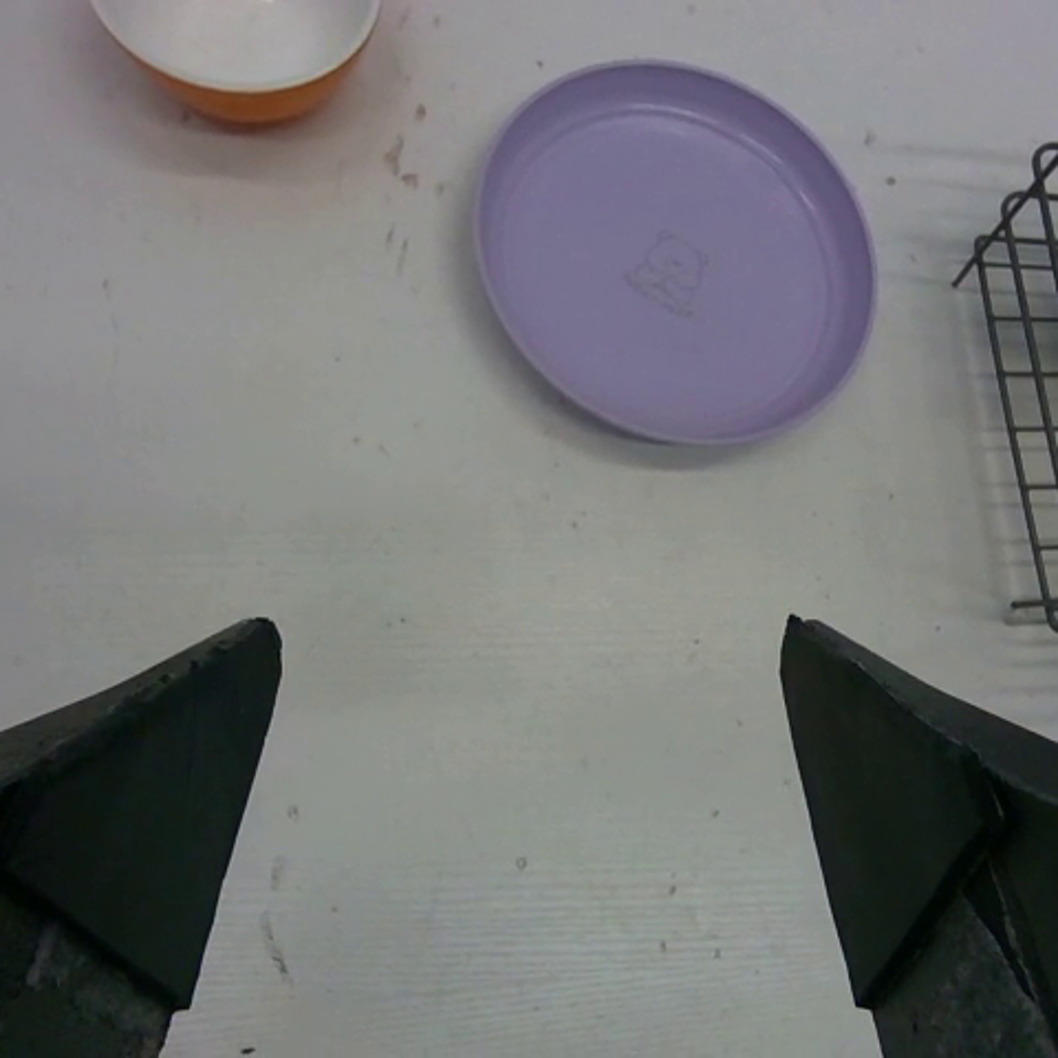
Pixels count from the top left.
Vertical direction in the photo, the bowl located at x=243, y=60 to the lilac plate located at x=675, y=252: down.
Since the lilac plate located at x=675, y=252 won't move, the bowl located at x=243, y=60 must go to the right in the image to meet it.
